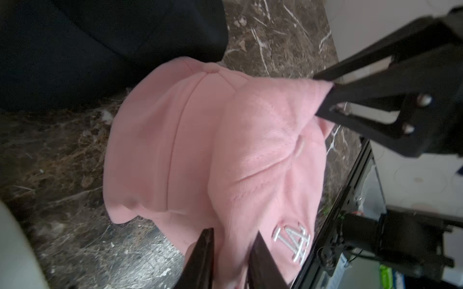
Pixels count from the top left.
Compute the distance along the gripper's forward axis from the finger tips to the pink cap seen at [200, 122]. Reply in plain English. Looking down the gripper's axis, the fingertips are behind the pink cap seen at [200, 122] by 41 mm.
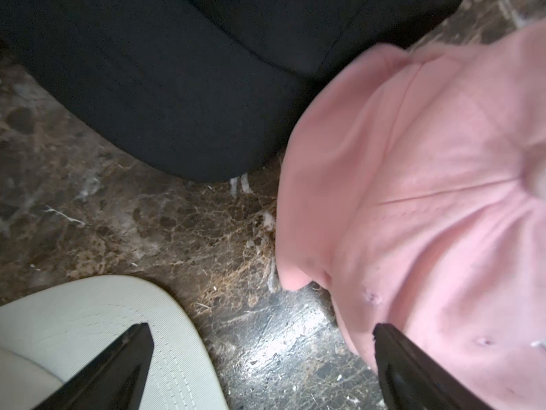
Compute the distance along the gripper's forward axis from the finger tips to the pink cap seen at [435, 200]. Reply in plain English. Looking down the gripper's axis, the fingertips are behind the pink cap seen at [435, 200] by 11 mm.
